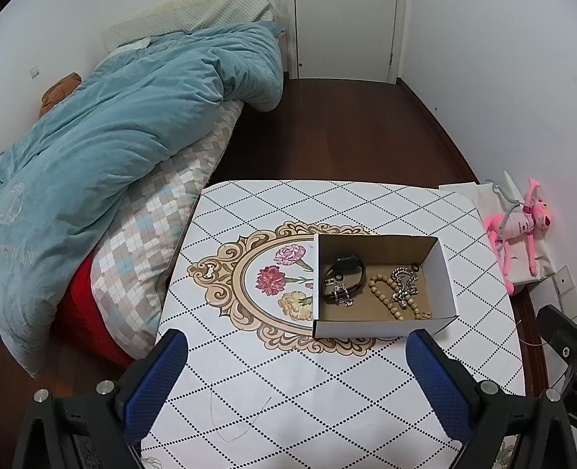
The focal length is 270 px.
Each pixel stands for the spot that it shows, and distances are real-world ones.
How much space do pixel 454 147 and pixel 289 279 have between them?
4.523ft

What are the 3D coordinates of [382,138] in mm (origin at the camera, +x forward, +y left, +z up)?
(1394, -534, 561)

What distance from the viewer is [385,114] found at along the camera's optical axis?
1586 mm

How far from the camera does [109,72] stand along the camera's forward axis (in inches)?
43.41

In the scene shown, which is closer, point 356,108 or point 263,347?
point 263,347

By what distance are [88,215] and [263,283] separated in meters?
0.313

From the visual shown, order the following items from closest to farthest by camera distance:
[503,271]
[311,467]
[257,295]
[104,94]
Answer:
[311,467] < [257,295] < [503,271] < [104,94]

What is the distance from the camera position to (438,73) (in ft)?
4.076

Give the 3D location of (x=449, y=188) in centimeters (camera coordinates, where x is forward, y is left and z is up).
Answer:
(82.6, -57.9, 17.6)

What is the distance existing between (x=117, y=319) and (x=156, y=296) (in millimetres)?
81

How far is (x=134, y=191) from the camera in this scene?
1.550 feet

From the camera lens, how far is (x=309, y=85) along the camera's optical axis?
191.9 cm

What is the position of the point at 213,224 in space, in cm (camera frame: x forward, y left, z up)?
(45.6, 13.3, 1.9)

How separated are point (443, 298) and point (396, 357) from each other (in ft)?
0.328

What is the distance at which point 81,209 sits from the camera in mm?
328

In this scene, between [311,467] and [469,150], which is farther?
[469,150]

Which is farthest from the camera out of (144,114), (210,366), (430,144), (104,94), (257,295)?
(430,144)

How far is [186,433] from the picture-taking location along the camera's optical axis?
0.249 m

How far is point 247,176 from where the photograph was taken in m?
1.225

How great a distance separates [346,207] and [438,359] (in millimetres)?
404

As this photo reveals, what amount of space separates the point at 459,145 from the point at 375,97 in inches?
33.55

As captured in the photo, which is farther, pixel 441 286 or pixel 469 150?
pixel 469 150

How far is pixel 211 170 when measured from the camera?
593mm
